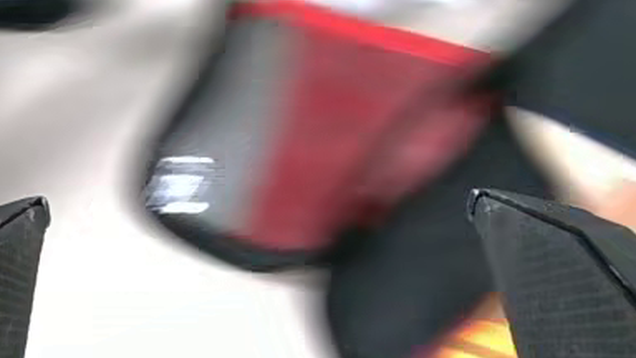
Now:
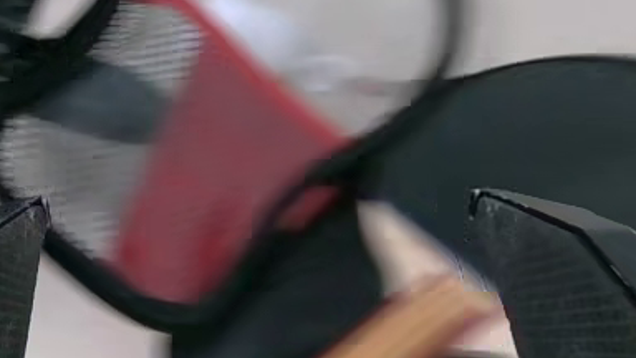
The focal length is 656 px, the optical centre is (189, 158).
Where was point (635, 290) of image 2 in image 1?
on the gripper
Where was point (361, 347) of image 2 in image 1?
out of view
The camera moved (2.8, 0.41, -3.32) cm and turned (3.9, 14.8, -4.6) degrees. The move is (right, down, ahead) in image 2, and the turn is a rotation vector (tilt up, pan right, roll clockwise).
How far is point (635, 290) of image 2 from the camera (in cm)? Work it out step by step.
In image 1: it moves with the camera, so can't triangulate
Depth ≈ 6.8 cm
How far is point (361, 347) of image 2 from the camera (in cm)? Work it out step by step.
In image 1: out of view, so can't triangulate
Depth ≈ 22.8 cm
